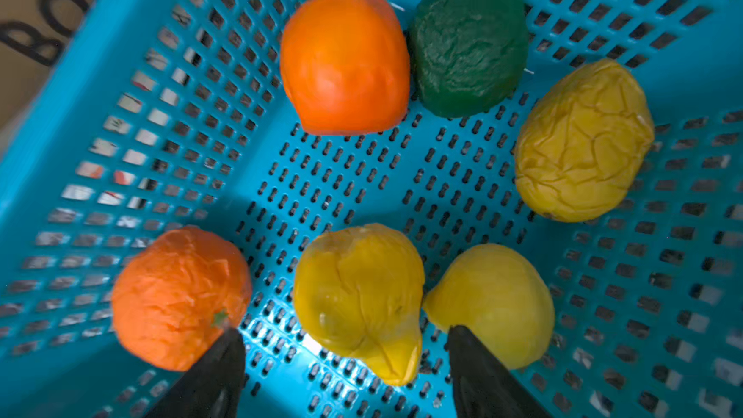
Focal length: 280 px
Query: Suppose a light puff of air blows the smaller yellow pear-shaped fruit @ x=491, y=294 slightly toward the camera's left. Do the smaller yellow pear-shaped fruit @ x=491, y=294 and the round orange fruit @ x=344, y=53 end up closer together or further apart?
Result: closer together
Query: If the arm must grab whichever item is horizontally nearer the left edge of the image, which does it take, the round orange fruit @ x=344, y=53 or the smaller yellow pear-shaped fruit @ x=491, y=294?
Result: the round orange fruit
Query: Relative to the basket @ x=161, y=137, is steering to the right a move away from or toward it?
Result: away from
